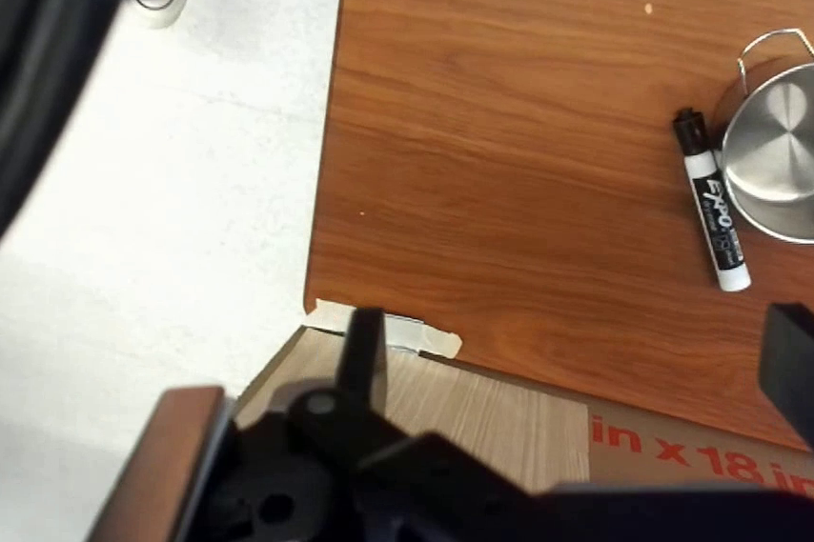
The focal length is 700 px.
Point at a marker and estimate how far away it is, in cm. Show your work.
Pixel: (703, 171)
Opposite edges: (685, 109), (738, 291)
Size in the image = √((738 − 685)² + (291 − 109)²) = 190 px
Real size ≈ 12.4 cm
Distance from the camera = focal length × real size ÷ size in the image = 700 × 12.4 ÷ 190 = 45.7 cm
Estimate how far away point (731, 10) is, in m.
0.419
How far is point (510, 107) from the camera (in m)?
0.465
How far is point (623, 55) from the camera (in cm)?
44.0
